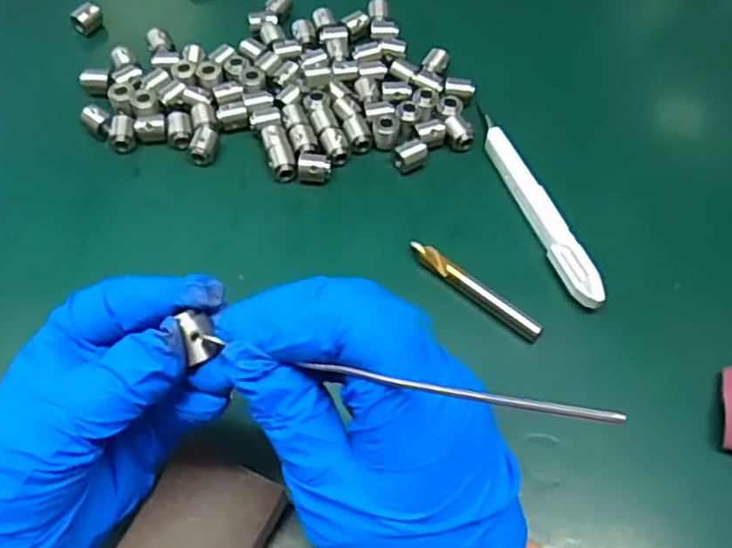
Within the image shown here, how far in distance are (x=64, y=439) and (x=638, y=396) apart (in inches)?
10.40

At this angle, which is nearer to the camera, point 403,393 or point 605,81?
point 403,393

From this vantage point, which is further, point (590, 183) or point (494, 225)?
point (590, 183)

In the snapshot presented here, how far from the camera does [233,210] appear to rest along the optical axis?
1.295 ft

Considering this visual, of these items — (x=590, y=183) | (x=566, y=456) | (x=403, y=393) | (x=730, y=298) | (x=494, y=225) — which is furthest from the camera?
(x=590, y=183)

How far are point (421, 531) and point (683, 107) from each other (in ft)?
1.70

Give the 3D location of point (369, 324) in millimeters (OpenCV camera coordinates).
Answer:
(1, 14, 192)

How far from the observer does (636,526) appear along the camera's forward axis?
310mm

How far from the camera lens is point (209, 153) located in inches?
15.91

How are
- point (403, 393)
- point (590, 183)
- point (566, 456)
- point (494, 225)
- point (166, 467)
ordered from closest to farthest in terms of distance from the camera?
point (403, 393) → point (166, 467) → point (566, 456) → point (494, 225) → point (590, 183)

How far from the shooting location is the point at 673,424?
33.8 cm

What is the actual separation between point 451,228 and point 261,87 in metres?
0.15

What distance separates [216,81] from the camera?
427 millimetres

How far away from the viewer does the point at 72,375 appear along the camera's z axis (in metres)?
0.24

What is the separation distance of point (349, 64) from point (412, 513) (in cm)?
31.6

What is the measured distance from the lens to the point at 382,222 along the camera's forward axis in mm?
390

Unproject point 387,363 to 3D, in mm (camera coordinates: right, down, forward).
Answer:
(6, 24, 188)

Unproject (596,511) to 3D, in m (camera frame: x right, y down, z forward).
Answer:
(0.103, 0.107, 0.314)

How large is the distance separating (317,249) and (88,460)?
0.18m

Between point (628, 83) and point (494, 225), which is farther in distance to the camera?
point (628, 83)

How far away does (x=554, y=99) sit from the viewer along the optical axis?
0.63m

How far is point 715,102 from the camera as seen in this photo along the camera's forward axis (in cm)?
58.2

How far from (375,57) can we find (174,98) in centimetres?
13.0
